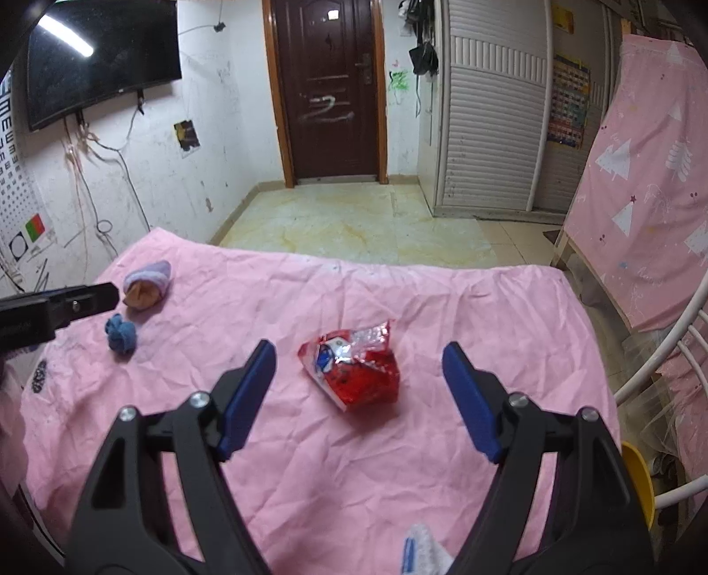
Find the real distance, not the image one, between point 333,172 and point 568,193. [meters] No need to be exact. 2.0 meters
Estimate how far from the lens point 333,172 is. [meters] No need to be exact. 2.3 meters
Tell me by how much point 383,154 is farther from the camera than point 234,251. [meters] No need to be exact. 1.8 meters
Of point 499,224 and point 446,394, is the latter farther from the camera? no
